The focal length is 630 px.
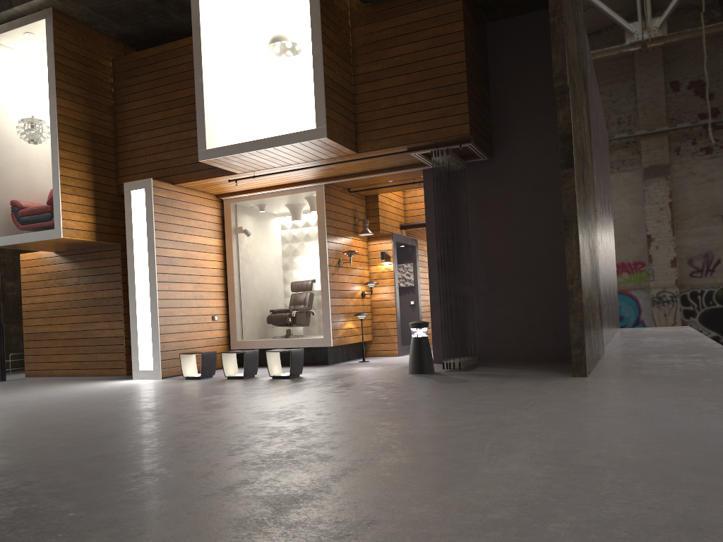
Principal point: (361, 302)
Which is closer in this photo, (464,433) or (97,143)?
(464,433)

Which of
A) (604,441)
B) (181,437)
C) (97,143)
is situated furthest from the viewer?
(97,143)

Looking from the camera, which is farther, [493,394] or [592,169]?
[592,169]

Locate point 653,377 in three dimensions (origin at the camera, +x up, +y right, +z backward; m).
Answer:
(-0.79, 3.08, -6.60)

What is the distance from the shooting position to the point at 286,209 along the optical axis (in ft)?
39.4

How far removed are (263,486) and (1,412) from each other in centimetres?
477

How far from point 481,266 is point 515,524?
286 inches

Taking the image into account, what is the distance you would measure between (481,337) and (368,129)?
3.47m

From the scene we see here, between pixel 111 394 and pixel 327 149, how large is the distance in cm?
419

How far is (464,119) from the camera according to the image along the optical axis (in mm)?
8066

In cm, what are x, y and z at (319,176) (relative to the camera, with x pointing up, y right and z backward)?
(201, -67, -997)

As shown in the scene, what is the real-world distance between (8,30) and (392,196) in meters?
7.06

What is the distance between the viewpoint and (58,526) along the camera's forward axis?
2.65 m

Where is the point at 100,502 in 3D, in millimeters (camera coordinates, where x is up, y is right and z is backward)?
(-952, -1237, -2966)

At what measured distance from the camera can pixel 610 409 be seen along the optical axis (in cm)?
477

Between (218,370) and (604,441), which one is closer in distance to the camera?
(604,441)

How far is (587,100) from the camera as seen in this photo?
9584mm

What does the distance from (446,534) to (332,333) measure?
8092mm

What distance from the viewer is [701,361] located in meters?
7.90

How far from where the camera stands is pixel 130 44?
10.9m

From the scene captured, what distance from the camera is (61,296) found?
11.1m

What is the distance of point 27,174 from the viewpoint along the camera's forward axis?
34.8 ft

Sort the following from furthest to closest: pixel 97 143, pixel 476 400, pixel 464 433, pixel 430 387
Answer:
pixel 97 143 → pixel 430 387 → pixel 476 400 → pixel 464 433
